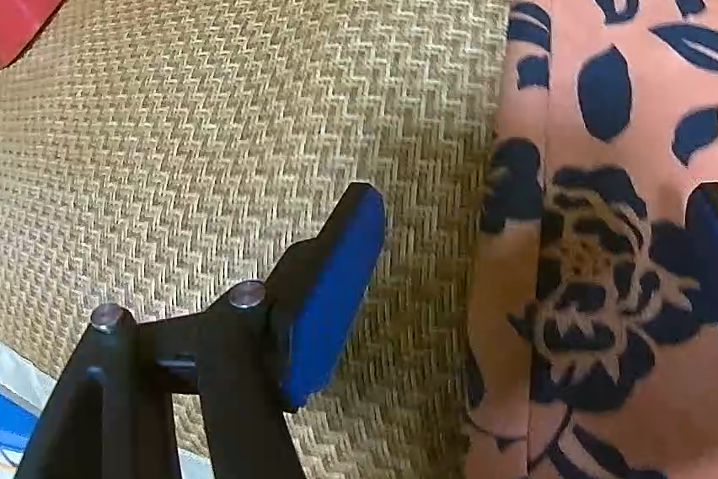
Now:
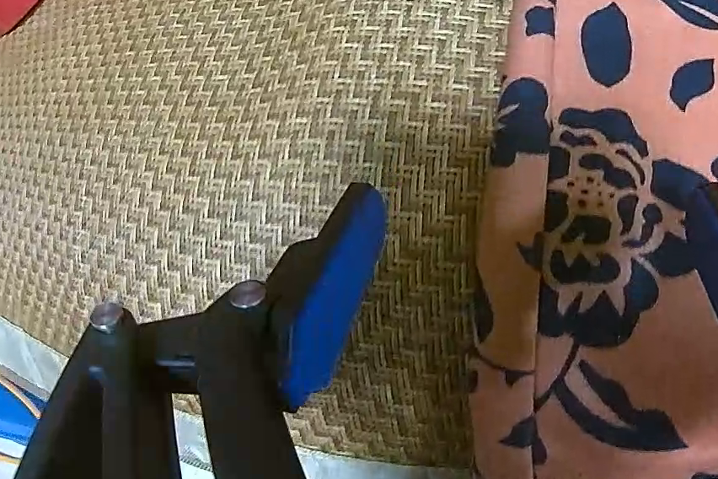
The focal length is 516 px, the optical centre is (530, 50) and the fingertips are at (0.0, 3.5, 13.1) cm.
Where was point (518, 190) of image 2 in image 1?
[509, 258]
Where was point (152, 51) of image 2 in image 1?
[144, 92]
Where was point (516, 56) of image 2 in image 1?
[507, 111]
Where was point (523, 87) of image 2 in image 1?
[514, 148]
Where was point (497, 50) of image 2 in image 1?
[489, 99]
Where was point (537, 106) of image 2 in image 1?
[529, 169]
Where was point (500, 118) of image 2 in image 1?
[490, 179]
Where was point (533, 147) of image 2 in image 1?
[524, 212]
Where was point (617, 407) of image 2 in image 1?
[612, 467]
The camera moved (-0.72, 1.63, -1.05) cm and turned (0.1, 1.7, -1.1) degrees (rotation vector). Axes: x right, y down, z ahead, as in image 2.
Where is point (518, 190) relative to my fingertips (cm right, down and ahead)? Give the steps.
Same point in image 1: (509, 258)
Lens distortion: too large to triangulate
Depth by eye ≈ 13.9 cm
Right of the camera = (x − centre x) × depth ÷ focal length = (518 − 530) × 13.9 ÷ 516 = -0.3 cm
Down from the camera = (y − centre y) × depth ÷ focal length = (190 − 50) × 13.9 ÷ 516 = 3.8 cm
From the fingertips = (right, down, depth) − fingertips = (-0.3, 3.8, 13.9) − (0.0, 3.5, 13.1) = (-0.3, 0.3, 0.8) cm
Would the fingertips close on that exact spot? maybe
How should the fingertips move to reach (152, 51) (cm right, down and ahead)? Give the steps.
Same point in image 1: (144, 92)
Lens distortion: too large to triangulate
Depth by eye ≈ 18.8 cm
Right of the camera ≈ -17.1 cm
Down from the camera ≈ 0.1 cm
From the fingertips = (right, down, depth) − fingertips = (-17.1, 0.1, 18.8) − (0.0, 3.5, 13.1) = (-17.1, -3.4, 5.7) cm
Would the fingertips close on that exact spot? no
